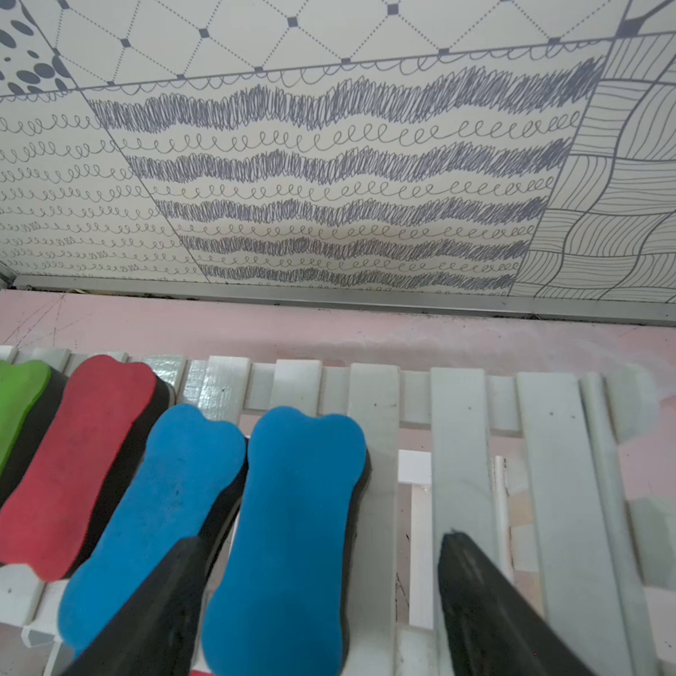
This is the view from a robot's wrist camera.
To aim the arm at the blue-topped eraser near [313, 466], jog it 0.2cm to the left and 0.2cm up.
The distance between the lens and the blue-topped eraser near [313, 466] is 11.8cm.
